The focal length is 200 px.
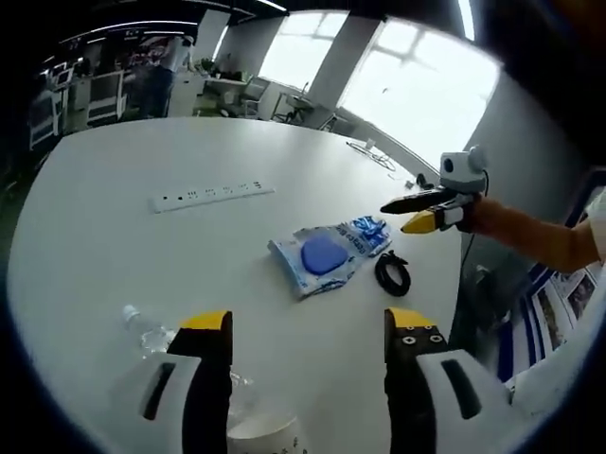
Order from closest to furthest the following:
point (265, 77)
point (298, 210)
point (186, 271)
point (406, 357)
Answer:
point (406, 357) → point (186, 271) → point (298, 210) → point (265, 77)

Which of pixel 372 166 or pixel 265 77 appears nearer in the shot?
pixel 372 166

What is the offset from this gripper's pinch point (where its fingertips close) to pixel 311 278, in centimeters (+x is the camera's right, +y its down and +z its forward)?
(0.8, 4.1, 20.3)

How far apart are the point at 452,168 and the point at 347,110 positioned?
8.802 feet

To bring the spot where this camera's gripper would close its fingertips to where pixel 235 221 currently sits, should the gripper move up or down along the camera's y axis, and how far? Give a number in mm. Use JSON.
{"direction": "up", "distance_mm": 55}

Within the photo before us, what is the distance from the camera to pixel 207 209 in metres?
0.354

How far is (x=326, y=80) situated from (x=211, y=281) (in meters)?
3.195

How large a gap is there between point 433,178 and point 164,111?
11.753 ft

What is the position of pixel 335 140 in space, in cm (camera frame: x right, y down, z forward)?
(18.2, -56.9, 126.1)

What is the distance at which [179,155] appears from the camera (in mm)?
443

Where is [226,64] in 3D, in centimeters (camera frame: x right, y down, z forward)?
(-240.5, -468.0, 406.4)

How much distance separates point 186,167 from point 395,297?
0.578 metres

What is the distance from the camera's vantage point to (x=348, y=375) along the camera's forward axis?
8.79 inches

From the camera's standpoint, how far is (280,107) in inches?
112.14

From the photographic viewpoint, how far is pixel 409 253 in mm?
541

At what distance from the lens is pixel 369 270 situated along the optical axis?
416 millimetres

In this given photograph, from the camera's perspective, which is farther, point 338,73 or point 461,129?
point 338,73

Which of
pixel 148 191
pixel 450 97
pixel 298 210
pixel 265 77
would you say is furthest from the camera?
pixel 265 77

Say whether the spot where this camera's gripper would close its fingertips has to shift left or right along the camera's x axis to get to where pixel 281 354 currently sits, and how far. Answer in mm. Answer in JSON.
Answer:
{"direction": "left", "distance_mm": 33}

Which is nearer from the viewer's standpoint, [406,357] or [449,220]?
[406,357]

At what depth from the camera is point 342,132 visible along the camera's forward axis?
239.6cm

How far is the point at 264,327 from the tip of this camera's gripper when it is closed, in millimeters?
157

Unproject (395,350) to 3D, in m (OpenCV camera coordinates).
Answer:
(0.038, 0.055, 0.069)

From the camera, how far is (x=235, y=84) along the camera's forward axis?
8.379 feet

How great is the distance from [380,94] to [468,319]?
2.811 m

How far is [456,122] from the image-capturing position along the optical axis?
1545 mm

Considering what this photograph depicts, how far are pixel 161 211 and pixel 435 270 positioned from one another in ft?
2.430
